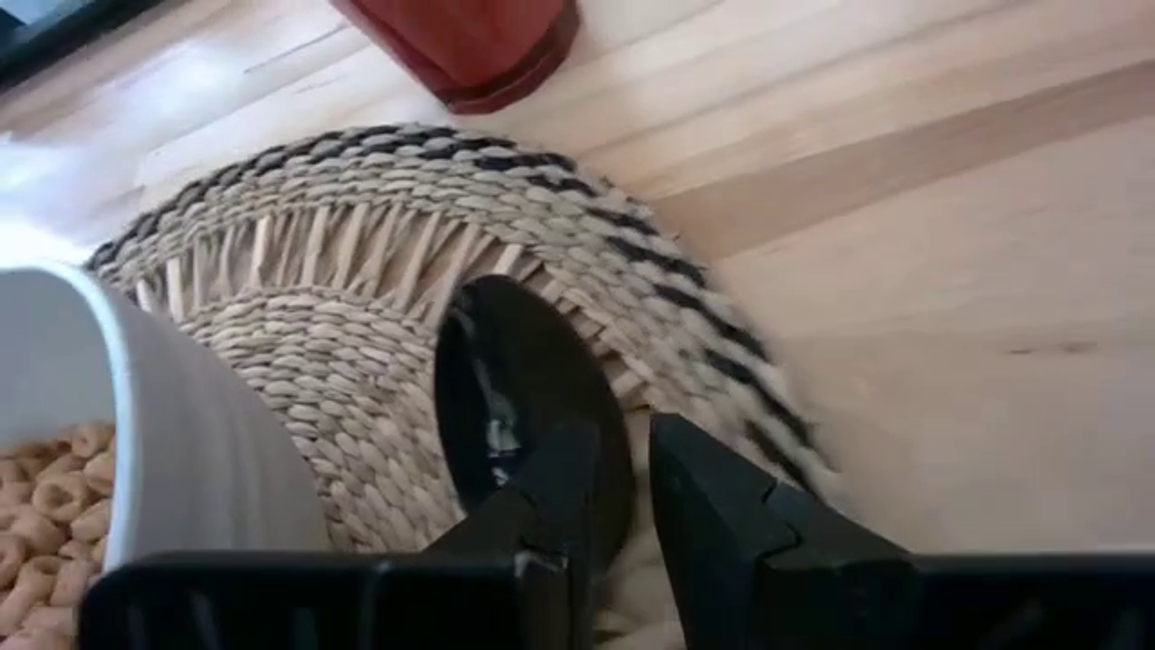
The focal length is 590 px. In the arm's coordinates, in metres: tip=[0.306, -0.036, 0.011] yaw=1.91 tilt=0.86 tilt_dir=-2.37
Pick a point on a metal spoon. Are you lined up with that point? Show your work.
Metal spoon: pixel (520, 407)
Where the gripper would land, going straight down: (666, 449)
Offset right in the picture ~ -0.020 m
Offset up in the picture ~ 0.005 m
Picture right, in the arm's axes = (cos(yaw), sin(yaw)) = (cos(1.91), sin(1.91)) = (-0.333, 0.943)
Picture up, in the arm's axes = (-sin(yaw), cos(yaw)) = (-0.943, -0.333)
Move = offset right * picture right + offset up * picture up = -0.020 * (-0.333, 0.943) + 0.005 * (-0.943, -0.333) = (0.002, -0.021) m
Target = tip + move = (0.306, -0.036) + (0.002, -0.021) = (0.308, -0.057) m
Length of the move = sqrt(0.002**2 + (-0.021)**2) = 0.021 m
Lined up (within 0.02 m)? 0.021 >= 0.02, so no
